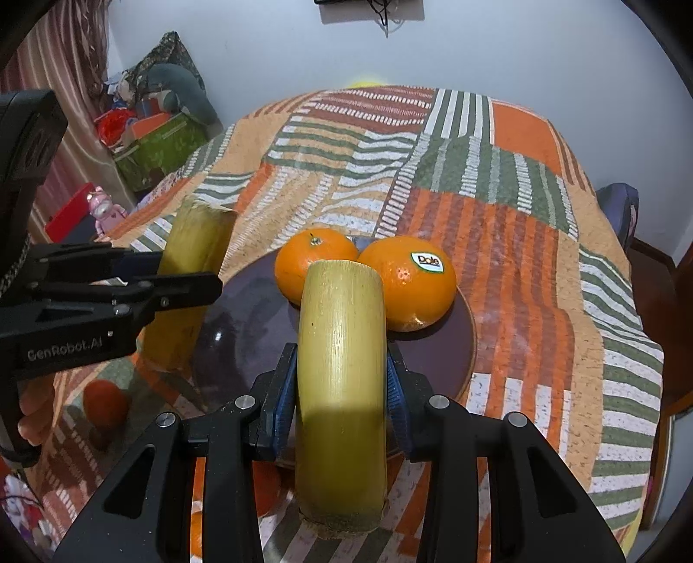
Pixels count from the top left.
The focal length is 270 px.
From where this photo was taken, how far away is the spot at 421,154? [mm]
Roughly 286 millimeters.
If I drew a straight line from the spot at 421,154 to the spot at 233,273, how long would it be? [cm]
~25.5 centimeters
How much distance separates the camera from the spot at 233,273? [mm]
Around 248 millimeters.
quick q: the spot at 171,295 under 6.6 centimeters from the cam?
no
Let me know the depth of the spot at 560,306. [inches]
6.9 inches or so.
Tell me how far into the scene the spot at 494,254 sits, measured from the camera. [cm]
Estimated at 20.9 centimeters.
